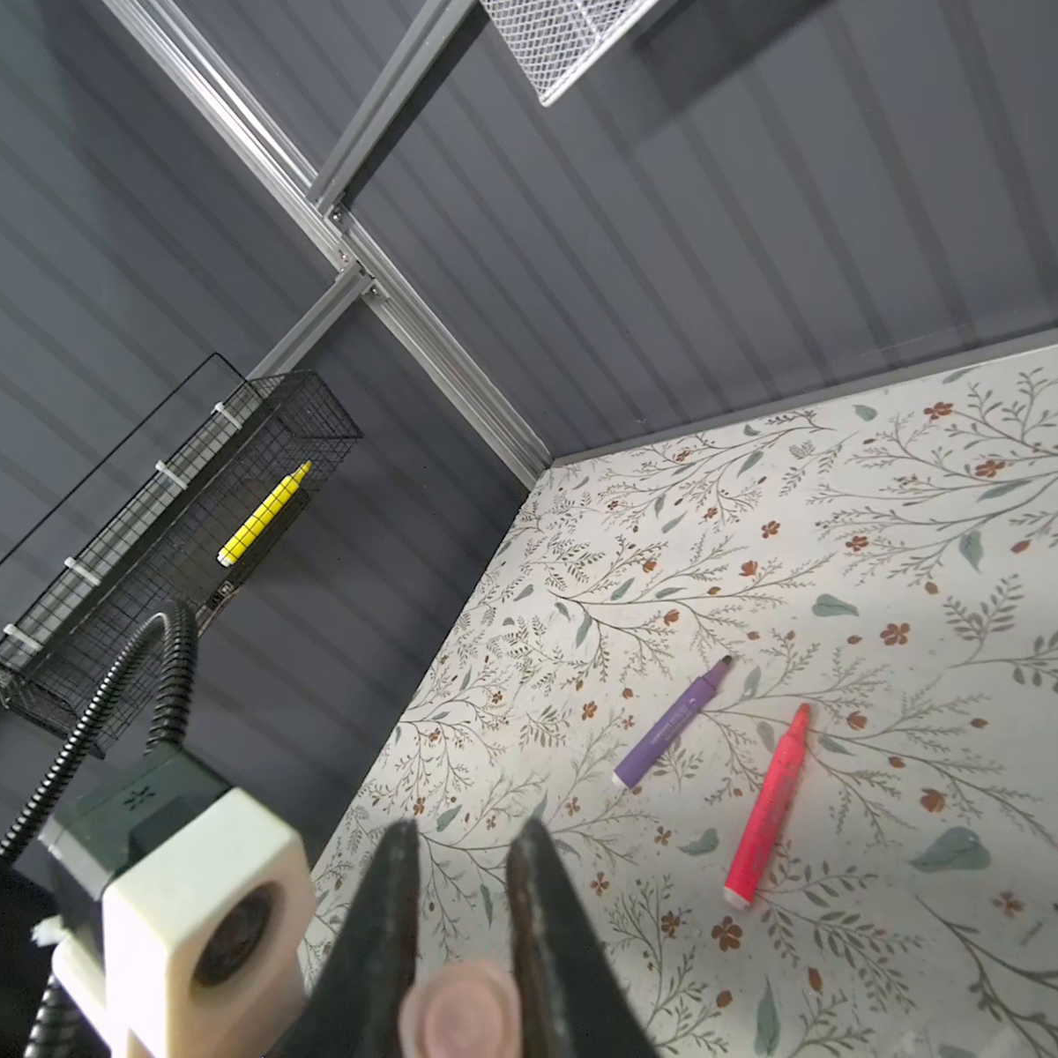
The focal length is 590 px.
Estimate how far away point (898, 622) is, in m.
0.379
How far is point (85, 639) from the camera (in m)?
0.601
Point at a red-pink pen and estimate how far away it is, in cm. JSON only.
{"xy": [772, 806], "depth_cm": 35.1}
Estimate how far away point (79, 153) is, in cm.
64.2
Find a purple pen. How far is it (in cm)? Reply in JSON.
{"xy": [702, 689], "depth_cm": 43.8}
